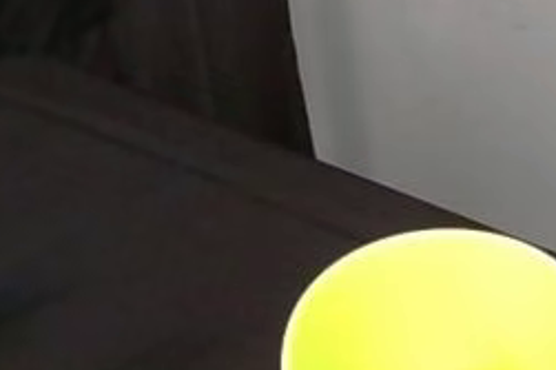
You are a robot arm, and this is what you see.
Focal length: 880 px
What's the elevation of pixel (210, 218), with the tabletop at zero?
0 mm
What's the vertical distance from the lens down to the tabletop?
288 mm
